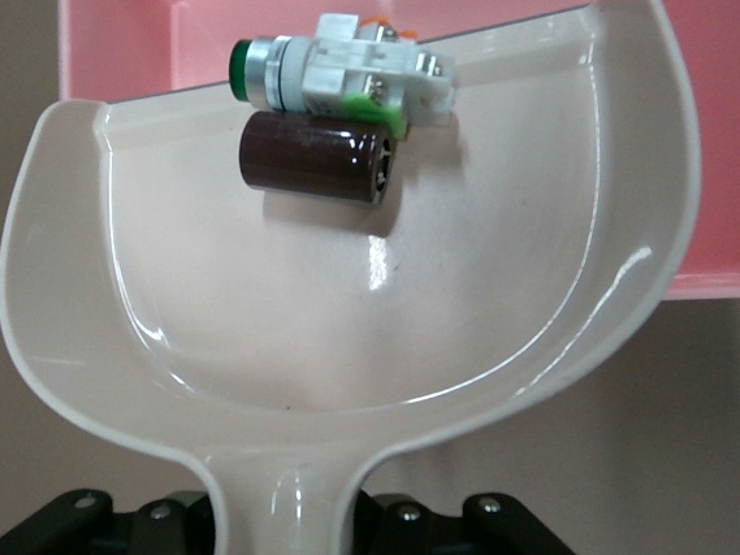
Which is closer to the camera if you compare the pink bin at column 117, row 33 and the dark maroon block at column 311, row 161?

dark maroon block

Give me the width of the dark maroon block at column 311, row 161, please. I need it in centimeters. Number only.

2.3

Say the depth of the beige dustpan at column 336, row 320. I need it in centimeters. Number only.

16.8

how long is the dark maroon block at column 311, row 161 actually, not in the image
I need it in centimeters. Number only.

4.9

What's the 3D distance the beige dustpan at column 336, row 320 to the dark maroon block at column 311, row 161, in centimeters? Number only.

5.2

